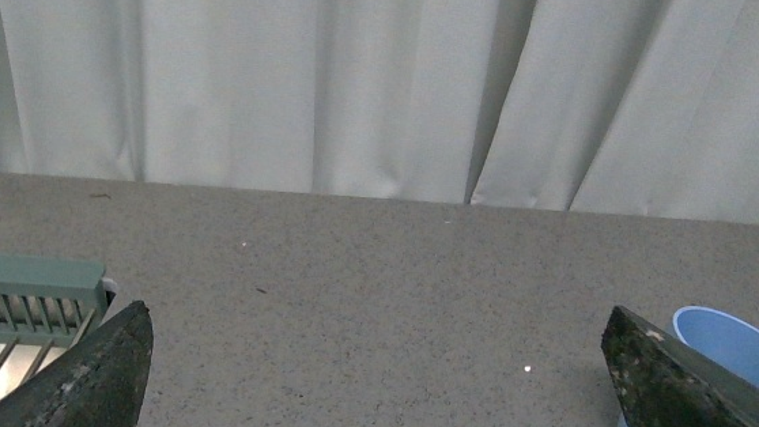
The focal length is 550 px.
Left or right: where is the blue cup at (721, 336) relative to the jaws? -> right
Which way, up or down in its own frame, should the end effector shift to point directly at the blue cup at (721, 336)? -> down
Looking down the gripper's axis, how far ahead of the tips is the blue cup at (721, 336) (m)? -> 0.210 meters
